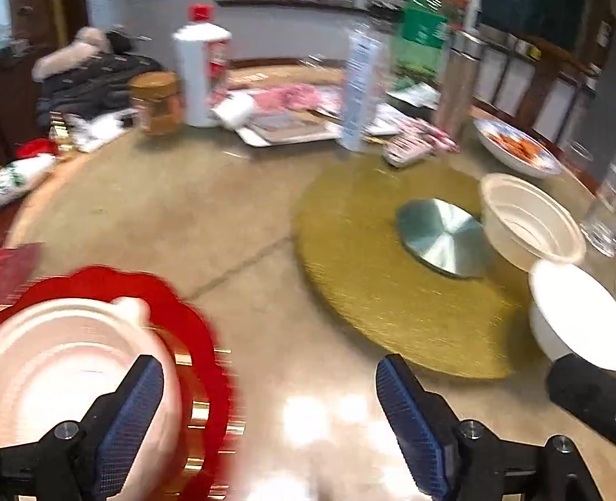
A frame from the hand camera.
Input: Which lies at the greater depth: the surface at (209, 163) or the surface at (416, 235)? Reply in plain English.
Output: Of the surface at (209, 163) and the surface at (416, 235), the camera is farther from the surface at (209, 163).
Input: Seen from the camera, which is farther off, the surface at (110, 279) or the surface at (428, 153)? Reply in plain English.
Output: Of the surface at (110, 279) and the surface at (428, 153), the one farther from the camera is the surface at (428, 153).
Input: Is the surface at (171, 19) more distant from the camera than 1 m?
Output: Yes.
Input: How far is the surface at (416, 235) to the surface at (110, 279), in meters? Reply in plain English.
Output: The actual distance between the surface at (416, 235) and the surface at (110, 279) is close to 0.293 m.
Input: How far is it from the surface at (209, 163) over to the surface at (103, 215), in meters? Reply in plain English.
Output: In the real scene, the surface at (209, 163) and the surface at (103, 215) are separated by 0.163 m, point to point.
